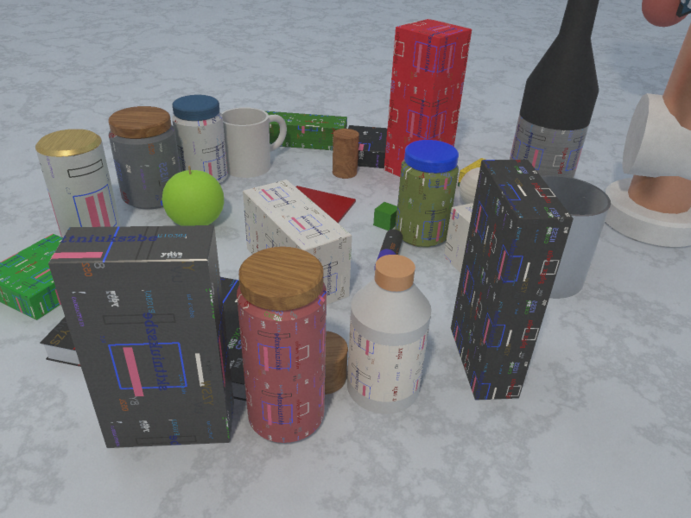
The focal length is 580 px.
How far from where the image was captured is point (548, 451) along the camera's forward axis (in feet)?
1.518

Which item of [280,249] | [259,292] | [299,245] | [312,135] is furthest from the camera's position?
[312,135]

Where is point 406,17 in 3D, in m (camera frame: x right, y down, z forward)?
(0.175, -0.693, 1.670)

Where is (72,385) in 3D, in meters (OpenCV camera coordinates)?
(-0.235, 0.109, 0.502)

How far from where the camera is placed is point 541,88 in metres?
0.610

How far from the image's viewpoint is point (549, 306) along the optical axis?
2.014ft

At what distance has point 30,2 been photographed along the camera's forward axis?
166.6cm

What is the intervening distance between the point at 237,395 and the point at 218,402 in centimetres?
6.5

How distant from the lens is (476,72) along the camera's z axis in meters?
1.272

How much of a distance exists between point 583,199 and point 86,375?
51.6cm

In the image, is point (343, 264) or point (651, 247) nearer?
point (343, 264)

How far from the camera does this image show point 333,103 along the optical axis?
42.71 inches

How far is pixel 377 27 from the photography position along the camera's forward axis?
156.8cm

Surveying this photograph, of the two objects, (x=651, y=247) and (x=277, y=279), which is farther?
(x=651, y=247)

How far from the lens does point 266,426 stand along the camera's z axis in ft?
1.465

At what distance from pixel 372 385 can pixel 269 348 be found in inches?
4.46

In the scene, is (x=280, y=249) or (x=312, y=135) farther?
(x=312, y=135)

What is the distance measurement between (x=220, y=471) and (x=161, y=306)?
14.6cm

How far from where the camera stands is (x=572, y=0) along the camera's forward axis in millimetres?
576

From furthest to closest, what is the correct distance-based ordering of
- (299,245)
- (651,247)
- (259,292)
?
1. (651,247)
2. (299,245)
3. (259,292)

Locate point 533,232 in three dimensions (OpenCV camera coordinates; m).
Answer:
(0.131, -0.018, 0.406)

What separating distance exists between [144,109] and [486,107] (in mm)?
640

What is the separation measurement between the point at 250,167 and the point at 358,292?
41.3 cm
